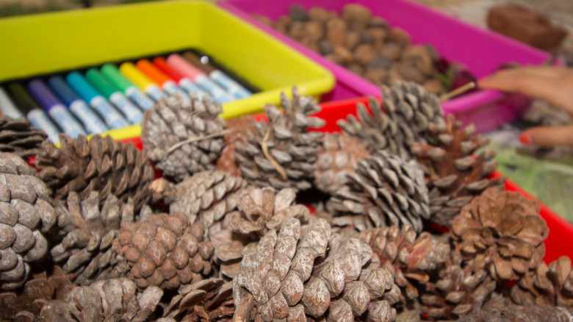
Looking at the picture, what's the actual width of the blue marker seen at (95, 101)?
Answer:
12 mm.
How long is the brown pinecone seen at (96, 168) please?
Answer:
58 mm.
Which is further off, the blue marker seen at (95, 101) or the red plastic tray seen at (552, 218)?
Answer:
The blue marker.
